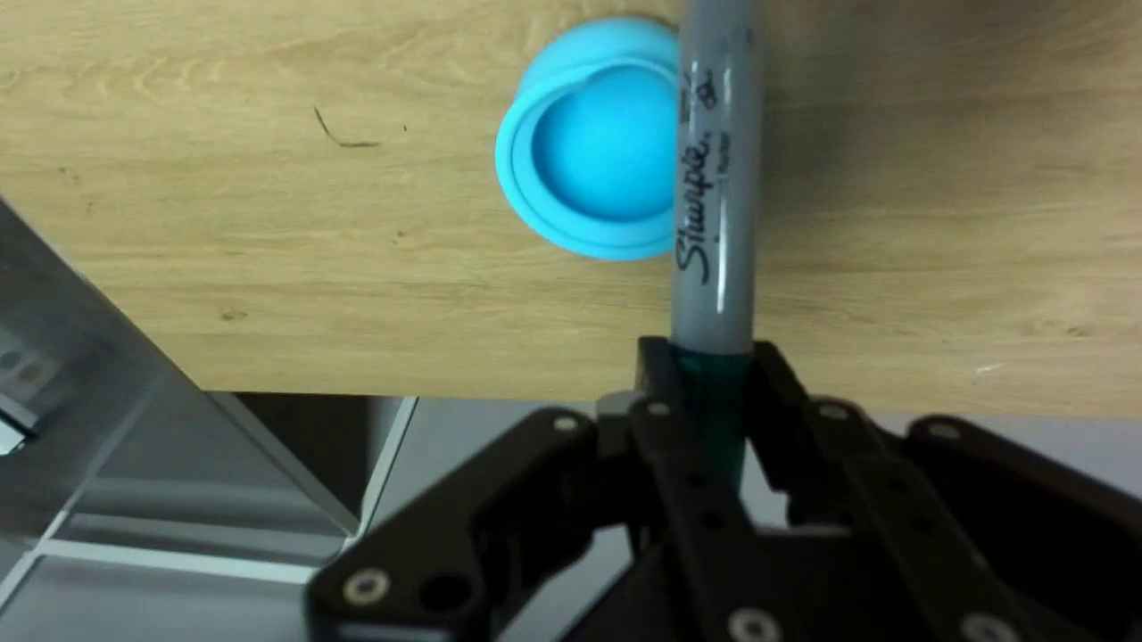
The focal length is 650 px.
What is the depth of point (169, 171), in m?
0.429
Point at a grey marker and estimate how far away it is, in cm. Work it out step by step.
Position in the image: (715, 196)
Opposite edges: (676, 175), (759, 178)
Span in pixels = sqrt((759 - 676)**2 + (178 - 175)**2) = 83 px
Physical span ~ 1.9 cm
Depth = focal length * physical span / span in pixels = 650 * 1.9 / 83 = 14.9 cm
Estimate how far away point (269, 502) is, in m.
0.877
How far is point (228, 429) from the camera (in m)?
0.724
